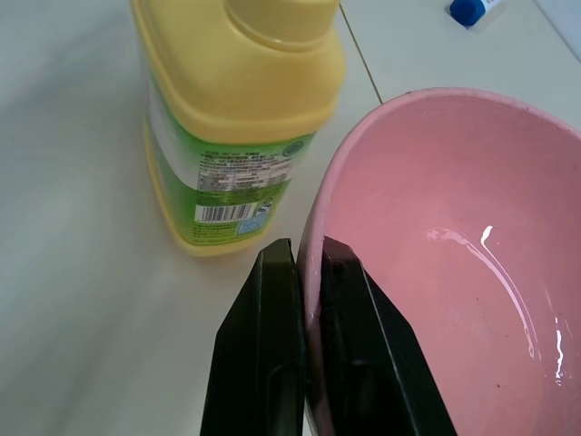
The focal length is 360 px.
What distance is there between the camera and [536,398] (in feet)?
0.46

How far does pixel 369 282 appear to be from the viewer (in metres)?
0.07

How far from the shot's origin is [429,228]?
14.5cm

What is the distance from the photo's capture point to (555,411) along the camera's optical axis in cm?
13.7

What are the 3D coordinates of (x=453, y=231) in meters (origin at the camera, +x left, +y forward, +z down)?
(-0.069, 0.148, 0.006)

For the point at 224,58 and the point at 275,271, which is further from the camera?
the point at 224,58

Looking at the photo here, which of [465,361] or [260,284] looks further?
[465,361]

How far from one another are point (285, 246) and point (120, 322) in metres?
0.15

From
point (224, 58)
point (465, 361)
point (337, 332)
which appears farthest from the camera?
point (465, 361)

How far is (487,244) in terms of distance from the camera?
0.15 meters

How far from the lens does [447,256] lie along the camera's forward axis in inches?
5.74

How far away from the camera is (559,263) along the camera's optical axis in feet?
0.49

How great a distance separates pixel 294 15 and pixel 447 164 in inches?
3.33

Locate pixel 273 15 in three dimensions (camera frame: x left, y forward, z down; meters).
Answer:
(0.003, 0.083, -0.047)

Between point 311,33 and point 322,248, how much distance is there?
0.180 feet

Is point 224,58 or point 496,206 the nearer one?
point 224,58

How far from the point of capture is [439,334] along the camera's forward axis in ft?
0.45

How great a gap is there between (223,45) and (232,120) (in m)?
0.02

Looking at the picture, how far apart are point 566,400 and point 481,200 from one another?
84mm

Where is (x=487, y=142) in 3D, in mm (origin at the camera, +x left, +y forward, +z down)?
(-73, 128, -27)

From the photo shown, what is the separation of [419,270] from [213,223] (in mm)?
87

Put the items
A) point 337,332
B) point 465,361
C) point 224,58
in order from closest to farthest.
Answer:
point 337,332 → point 224,58 → point 465,361

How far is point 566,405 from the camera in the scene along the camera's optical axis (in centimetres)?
13.8
